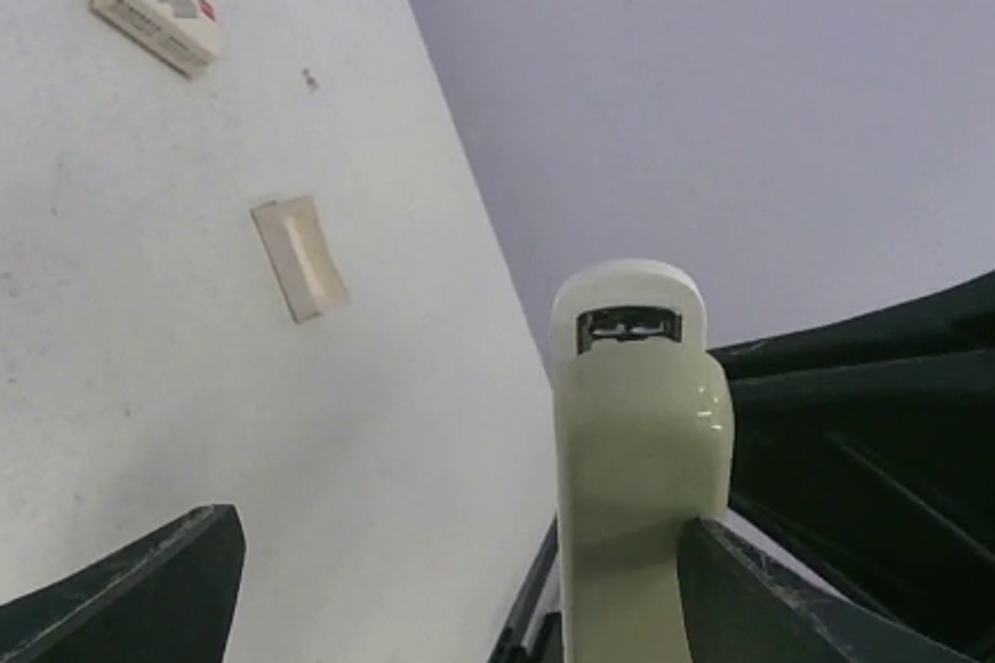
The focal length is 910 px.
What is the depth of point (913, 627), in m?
0.183
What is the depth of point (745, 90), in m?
0.614
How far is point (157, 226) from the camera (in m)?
0.335
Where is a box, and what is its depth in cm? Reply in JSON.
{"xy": [157, 3], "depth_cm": 33.5}
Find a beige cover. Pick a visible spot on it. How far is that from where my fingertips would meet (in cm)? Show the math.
Where the fingertips would meet: pixel (455, 535), depth: about 14.9 cm
Beige cover: pixel (629, 537), depth: about 14.9 cm
Ahead = object depth - fingertip depth = 14.9 - 14.9 = 0.0 cm
Right of the fingertips: about 2.9 cm
Down from the fingertips: about 0.0 cm
Total distance = sqrt(ahead^2 + right^2 + down^2) = sqrt(0.0^2 + 2.9^2 + 0.0^2) = 2.9 cm
